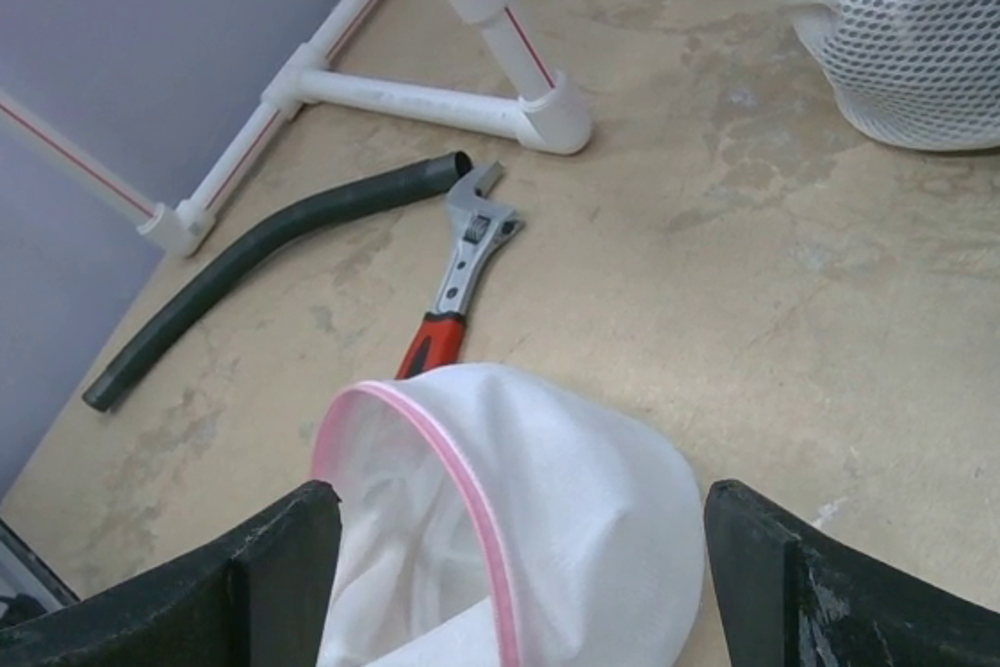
the laundry bag seen at [512, 612] fingertip range (mm):
105
the metal wrench left-right offset (mm; positive means right):
-27
lateral correction for the red handle:
left
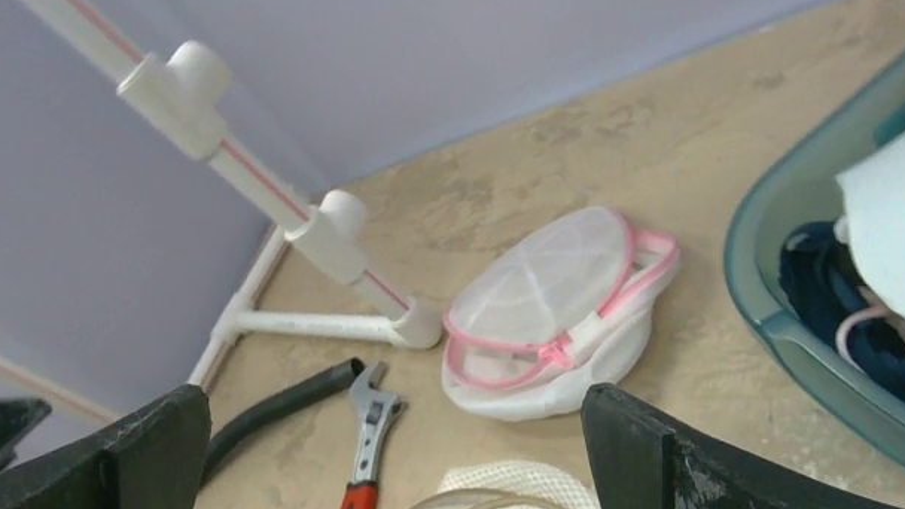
the red-handled wrench fingertip range (mm):
428
